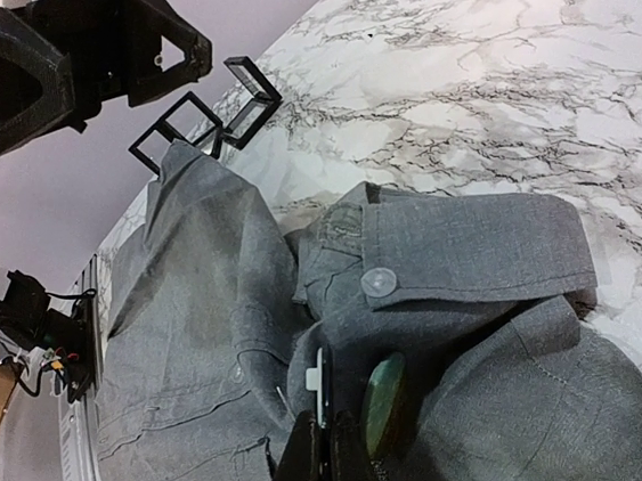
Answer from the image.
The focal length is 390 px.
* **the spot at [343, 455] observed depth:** 7 centimeters
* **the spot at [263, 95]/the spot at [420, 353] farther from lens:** The spot at [263, 95]
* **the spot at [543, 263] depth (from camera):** 13 centimeters
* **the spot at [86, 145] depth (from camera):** 57 centimeters
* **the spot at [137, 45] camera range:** 17 centimeters
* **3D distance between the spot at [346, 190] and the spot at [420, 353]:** 18 centimeters
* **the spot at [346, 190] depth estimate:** 29 centimeters
